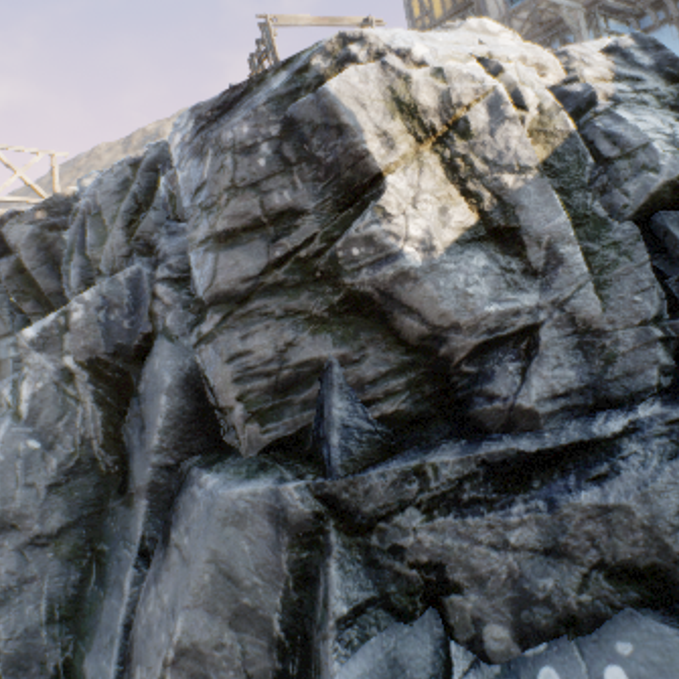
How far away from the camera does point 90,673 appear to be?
26.5 ft

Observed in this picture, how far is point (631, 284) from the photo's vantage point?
19.8ft

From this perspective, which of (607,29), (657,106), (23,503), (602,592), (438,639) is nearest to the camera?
(602,592)

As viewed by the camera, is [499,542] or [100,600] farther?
[100,600]

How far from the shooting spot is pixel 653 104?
670 cm

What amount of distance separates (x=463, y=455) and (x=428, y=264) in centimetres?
178

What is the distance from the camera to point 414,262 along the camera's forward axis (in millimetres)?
6249

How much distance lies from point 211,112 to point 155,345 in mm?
2850

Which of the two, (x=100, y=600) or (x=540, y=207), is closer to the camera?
(x=540, y=207)

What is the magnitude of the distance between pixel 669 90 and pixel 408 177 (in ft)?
11.5

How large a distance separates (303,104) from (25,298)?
254 inches

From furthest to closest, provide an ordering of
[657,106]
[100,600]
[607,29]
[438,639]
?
[607,29]
[100,600]
[657,106]
[438,639]

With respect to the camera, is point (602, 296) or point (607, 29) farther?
point (607, 29)

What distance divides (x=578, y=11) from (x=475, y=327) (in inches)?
485

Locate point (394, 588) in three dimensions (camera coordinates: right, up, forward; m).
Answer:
(0.53, -2.18, 6.34)

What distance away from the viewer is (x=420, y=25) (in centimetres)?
2116

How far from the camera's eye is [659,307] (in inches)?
238

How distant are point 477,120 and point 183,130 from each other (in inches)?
152

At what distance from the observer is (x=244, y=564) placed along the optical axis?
673 centimetres

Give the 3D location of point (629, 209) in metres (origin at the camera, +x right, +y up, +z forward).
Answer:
(2.86, 1.27, 6.02)

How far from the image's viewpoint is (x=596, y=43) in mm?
7876

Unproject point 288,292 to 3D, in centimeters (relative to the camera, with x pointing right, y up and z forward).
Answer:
(-52, 53, 696)

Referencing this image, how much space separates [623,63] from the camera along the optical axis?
739 centimetres
